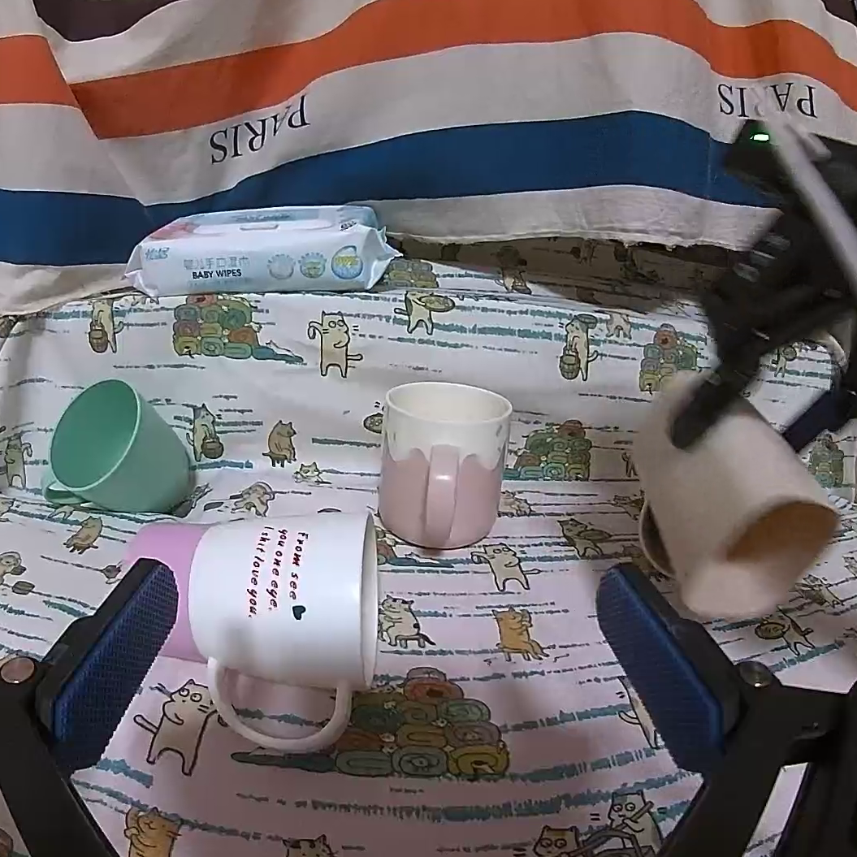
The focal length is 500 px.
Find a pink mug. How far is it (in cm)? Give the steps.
Location: (442, 431)
Endpoints: (382, 460), (502, 470)
Size in pixels = sqrt((502 - 382)**2 + (470 - 460)**2) = 120 px
Real size ~ 7.5 cm
Depth = focal length * real size / size in pixels = 500 * 7.5 / 120 = 31.2 cm
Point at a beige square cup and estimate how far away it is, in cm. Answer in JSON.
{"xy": [744, 520], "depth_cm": 15.3}
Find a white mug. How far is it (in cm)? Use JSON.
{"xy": [274, 596], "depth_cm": 17.6}
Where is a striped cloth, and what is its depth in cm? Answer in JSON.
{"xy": [478, 58], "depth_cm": 34.2}
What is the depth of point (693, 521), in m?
0.18
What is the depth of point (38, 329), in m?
0.36
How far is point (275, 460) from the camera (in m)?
0.42
